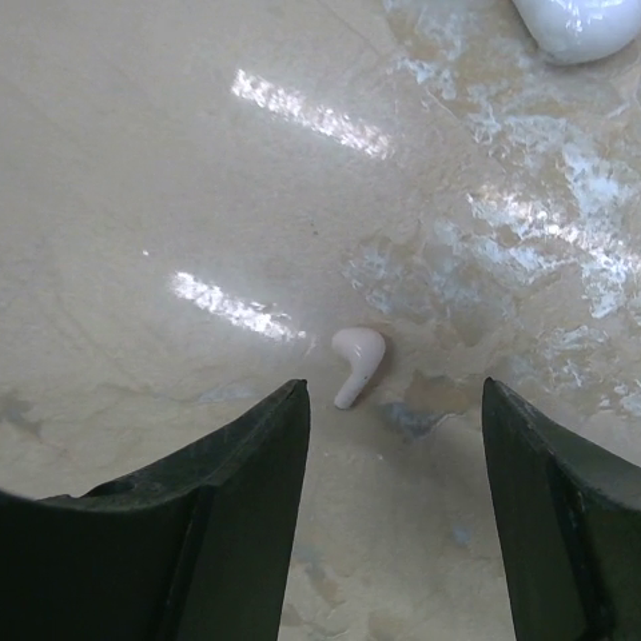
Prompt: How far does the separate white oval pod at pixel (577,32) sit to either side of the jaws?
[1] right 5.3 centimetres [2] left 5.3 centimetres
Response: 1

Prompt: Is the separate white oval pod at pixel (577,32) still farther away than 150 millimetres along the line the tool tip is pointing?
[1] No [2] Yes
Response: 1

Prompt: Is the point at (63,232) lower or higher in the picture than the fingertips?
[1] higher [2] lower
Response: 1

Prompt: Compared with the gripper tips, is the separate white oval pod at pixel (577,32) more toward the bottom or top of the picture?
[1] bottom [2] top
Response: 2

